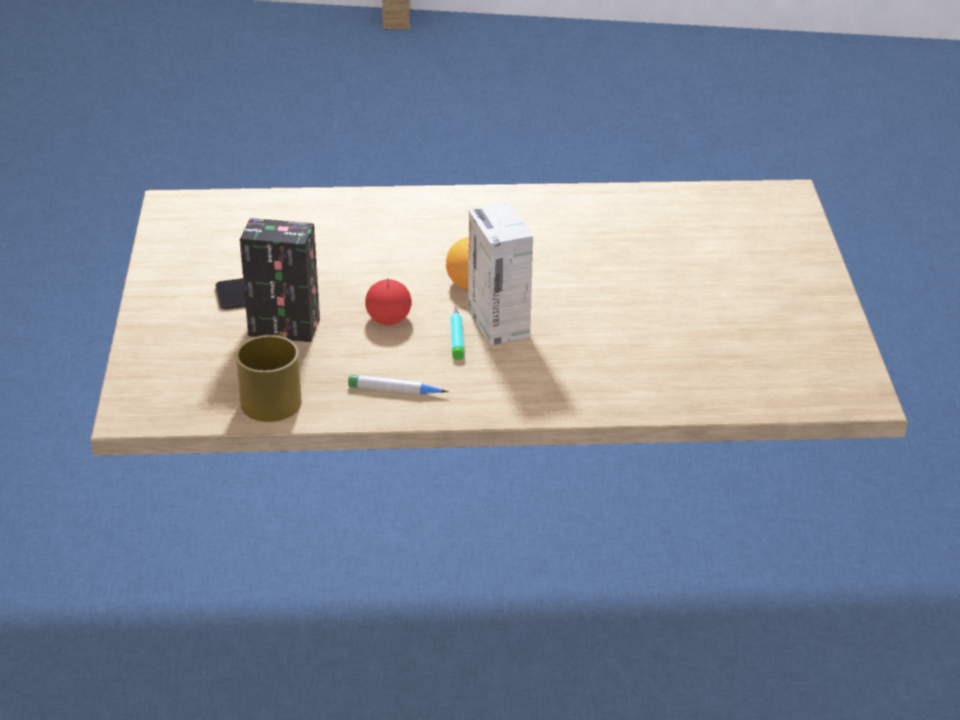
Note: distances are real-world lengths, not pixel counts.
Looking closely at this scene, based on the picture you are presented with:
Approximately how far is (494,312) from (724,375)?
12.91 inches

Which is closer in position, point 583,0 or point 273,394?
point 273,394

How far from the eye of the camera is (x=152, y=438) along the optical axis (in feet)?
7.27

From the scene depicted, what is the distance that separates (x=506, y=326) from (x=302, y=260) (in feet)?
0.98

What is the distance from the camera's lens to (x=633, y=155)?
14.301ft

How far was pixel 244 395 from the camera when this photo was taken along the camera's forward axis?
2232 millimetres

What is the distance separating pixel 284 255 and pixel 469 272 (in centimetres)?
27.2

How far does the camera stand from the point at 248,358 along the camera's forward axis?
2.26 meters

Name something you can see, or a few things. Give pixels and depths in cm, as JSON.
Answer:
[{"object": "marker", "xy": [457, 335], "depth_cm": 237.3}]

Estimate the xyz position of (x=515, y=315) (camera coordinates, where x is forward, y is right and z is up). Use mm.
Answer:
(2367, 49, 62)

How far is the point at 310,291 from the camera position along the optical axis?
2.35m

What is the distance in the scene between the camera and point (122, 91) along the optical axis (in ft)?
15.15

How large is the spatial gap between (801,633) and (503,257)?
1.08 meters

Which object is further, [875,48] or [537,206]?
[875,48]

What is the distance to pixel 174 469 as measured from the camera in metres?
3.35

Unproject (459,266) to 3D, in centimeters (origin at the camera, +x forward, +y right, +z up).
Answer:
(244.9, -3.0, 13.5)

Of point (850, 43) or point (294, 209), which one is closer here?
point (294, 209)

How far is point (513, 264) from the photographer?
91.13 inches
